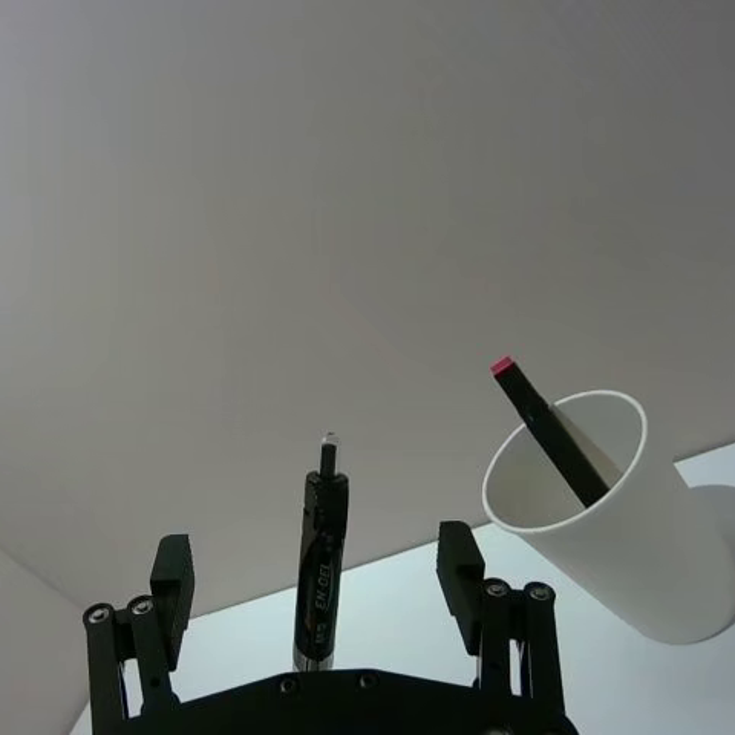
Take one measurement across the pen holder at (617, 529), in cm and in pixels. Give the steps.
Actual size ≈ 7.3 cm
Opposite edges: (577, 584), (670, 462)
Apparent size = √((670 - 577)² + (584 - 462)²) = 153 px
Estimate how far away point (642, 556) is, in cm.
26.4
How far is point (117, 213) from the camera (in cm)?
41.0
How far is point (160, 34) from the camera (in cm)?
32.5
